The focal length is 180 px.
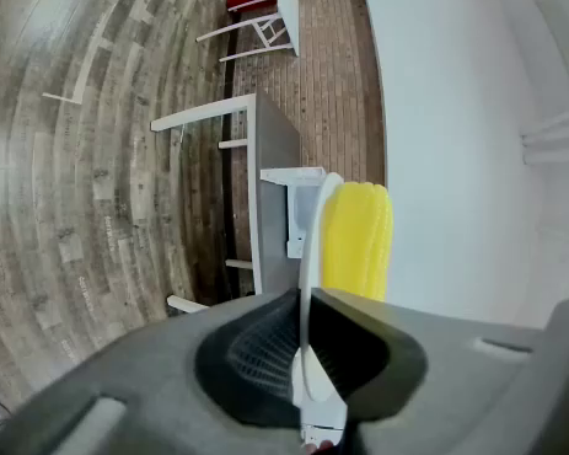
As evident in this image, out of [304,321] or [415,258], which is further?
[415,258]

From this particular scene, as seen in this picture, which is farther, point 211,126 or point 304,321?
point 211,126

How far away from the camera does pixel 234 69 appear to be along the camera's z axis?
140.8cm

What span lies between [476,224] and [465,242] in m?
0.17

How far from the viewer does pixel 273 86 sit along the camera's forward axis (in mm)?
1351

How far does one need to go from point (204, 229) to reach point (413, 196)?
63.86 inches

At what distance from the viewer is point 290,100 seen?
134.1cm

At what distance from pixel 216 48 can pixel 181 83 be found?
2.113 feet

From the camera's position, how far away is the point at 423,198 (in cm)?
110.4

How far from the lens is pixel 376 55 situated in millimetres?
991

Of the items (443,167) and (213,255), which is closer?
(443,167)

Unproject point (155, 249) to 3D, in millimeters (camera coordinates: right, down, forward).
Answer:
(-791, 148, 1047)

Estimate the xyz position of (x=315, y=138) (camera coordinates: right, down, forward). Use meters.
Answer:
(0.239, -0.714, 1.360)

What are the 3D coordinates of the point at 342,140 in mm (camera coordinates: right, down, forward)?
(447, -678, 1302)

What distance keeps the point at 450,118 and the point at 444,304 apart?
1517 mm

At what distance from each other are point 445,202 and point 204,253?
1911 millimetres

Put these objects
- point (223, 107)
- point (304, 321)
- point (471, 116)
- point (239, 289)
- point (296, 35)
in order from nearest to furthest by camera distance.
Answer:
point (304, 321)
point (223, 107)
point (471, 116)
point (296, 35)
point (239, 289)

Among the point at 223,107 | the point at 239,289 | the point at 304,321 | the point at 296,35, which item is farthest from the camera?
the point at 239,289

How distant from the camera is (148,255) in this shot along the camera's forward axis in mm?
997

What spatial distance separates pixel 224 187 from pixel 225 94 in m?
0.89

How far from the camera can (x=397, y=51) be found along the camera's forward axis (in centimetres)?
88.3

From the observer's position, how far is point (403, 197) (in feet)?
3.76

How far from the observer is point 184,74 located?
3.287 ft
